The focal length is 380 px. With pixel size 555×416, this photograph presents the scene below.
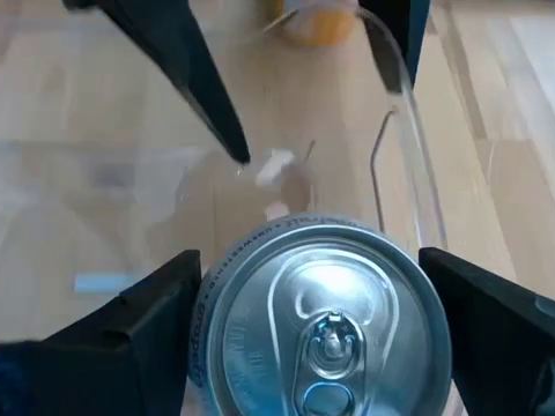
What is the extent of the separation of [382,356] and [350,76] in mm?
263

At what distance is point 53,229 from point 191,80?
0.152 metres

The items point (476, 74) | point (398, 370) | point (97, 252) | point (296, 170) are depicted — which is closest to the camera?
point (398, 370)

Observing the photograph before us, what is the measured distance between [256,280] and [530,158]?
0.979 ft

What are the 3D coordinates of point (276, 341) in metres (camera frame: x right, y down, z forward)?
(0.000, 0.028, 0.078)

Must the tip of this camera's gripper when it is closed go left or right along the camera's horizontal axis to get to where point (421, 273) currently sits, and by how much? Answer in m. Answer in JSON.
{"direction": "right", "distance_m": 0.019}

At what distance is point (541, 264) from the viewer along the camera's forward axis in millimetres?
254

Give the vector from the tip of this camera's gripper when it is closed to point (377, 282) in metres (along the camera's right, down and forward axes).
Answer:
(0.009, -0.003, -0.027)

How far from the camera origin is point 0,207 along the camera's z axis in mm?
222

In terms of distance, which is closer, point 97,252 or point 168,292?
point 168,292

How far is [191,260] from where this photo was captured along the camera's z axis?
96 millimetres

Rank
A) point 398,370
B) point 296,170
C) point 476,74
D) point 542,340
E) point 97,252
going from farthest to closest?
point 476,74 → point 296,170 → point 97,252 → point 398,370 → point 542,340

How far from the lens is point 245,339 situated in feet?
0.255

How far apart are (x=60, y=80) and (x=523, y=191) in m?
0.343

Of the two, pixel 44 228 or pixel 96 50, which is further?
pixel 96 50

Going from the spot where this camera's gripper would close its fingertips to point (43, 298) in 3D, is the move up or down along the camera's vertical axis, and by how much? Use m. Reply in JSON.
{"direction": "down", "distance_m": 0.030}

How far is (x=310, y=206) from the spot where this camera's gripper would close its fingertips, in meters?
0.142

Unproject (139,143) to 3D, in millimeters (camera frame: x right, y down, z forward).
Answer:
(-91, -42, 251)

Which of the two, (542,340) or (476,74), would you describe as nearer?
(542,340)

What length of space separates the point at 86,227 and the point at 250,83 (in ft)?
0.500

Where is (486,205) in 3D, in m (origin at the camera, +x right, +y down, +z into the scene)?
(0.150, -0.002, 0.268)

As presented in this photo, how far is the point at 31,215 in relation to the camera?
0.222 metres

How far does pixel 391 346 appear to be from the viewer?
8.0 centimetres

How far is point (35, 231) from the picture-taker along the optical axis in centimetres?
21.8

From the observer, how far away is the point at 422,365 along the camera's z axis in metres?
0.081

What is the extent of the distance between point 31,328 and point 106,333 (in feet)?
0.570

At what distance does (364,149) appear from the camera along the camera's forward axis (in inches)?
10.81
